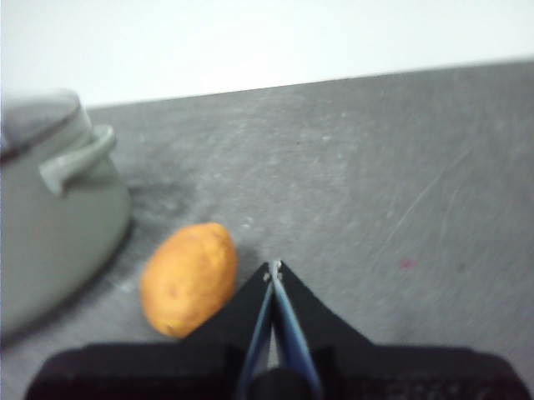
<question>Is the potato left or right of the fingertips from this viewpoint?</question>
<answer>left</answer>
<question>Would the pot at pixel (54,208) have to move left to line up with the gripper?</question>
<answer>No.</answer>
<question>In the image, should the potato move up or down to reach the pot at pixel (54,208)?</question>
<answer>up</answer>
